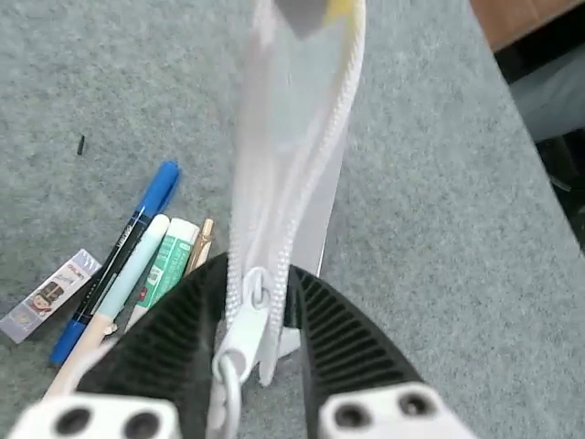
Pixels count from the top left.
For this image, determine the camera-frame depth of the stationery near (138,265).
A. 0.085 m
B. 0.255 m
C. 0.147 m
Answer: B
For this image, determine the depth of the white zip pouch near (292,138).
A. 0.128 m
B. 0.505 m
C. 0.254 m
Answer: A
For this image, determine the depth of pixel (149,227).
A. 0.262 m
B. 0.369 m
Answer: A
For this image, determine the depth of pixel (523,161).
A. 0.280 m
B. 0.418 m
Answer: B
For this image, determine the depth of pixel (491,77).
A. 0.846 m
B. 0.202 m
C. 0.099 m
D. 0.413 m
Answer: D
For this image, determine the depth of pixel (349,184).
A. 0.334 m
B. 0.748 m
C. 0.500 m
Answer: A
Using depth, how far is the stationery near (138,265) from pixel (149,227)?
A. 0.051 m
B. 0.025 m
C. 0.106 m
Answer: B
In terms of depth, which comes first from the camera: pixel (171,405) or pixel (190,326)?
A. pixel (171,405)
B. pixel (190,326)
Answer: A
